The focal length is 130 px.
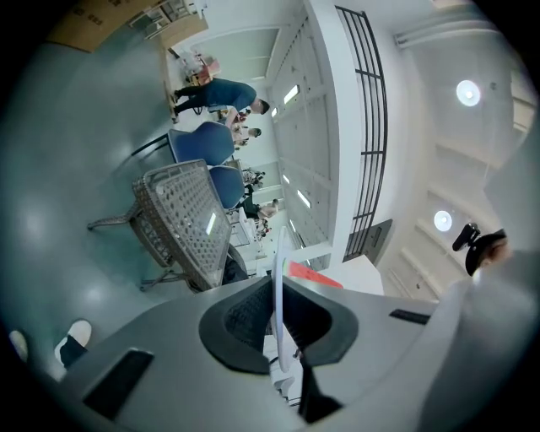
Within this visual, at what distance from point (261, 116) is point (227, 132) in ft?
18.002

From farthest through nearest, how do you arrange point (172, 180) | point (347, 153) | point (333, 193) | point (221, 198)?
1. point (333, 193)
2. point (347, 153)
3. point (221, 198)
4. point (172, 180)

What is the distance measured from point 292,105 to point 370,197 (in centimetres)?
352.6

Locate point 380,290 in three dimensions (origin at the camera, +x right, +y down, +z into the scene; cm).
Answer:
(273.9, 195.2, 233.8)

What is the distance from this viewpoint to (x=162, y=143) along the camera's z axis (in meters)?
0.990

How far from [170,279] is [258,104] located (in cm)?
231.5

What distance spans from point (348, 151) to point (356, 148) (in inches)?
7.19

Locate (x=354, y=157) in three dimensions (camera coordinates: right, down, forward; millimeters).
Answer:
(1406, -956, 1852)

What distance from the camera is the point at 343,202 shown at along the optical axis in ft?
7.476

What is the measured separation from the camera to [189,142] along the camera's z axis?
0.990 m

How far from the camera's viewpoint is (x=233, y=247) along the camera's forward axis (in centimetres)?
115.4

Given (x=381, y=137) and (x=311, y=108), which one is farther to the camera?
(x=311, y=108)

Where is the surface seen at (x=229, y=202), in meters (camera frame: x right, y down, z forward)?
(-0.430, -0.116, 1.264)

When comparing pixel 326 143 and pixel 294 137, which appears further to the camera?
pixel 294 137

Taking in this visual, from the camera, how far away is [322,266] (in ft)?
12.457

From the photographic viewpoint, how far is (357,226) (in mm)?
2951

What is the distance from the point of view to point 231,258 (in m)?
1.077

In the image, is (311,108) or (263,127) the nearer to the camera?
(311,108)

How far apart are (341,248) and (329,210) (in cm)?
103.5

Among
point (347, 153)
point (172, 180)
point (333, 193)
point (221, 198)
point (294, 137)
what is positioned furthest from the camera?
point (294, 137)

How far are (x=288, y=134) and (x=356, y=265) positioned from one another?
503.5cm

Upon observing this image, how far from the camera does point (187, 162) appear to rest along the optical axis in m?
0.581

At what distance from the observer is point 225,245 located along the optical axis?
0.864 metres
